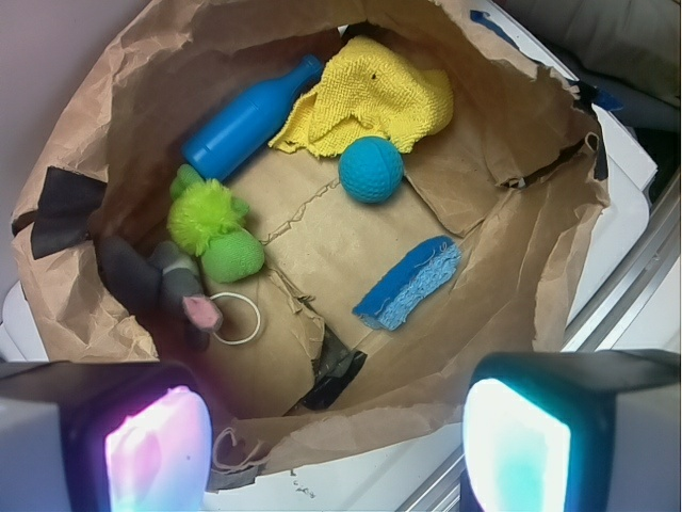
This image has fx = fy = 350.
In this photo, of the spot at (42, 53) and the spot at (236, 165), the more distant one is the spot at (236, 165).
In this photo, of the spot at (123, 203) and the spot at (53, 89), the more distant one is the spot at (123, 203).
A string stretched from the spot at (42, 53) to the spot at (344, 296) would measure 8.4 inches.
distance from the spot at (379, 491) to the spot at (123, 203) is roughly 10.0 inches
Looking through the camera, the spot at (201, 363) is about 8.9 inches away.
